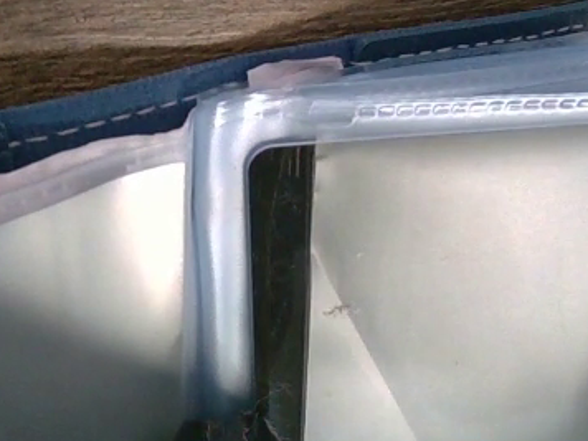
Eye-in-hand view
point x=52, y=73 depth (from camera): 6.5 cm
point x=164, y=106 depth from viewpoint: 7.2 cm
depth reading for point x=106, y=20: 6.6 cm
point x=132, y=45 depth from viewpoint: 6.9 cm
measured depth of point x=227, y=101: 7.0 cm
